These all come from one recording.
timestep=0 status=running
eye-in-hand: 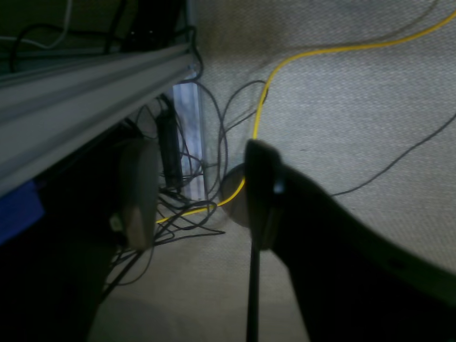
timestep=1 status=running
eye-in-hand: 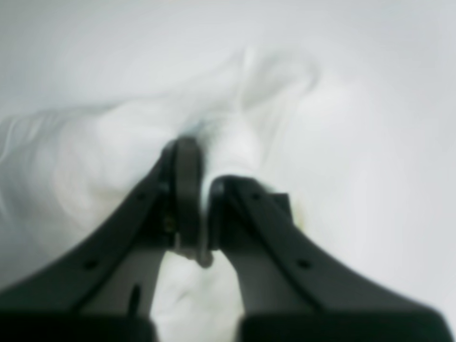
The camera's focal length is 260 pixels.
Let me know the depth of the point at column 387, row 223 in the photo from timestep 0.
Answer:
0.767 metres.
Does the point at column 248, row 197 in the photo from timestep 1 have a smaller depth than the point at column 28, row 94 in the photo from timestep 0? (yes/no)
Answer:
Yes.
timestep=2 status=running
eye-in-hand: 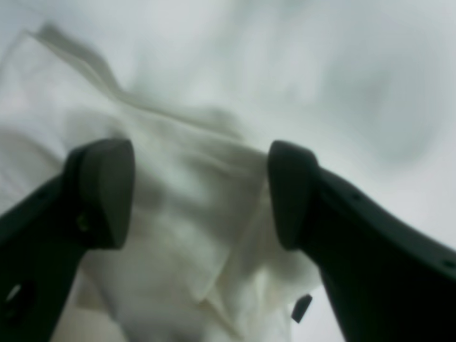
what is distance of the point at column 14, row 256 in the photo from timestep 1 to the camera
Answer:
0.250 metres.
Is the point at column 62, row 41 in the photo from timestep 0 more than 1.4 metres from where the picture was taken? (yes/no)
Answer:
No.
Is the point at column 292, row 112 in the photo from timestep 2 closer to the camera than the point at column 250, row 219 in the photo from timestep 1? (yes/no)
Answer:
No.
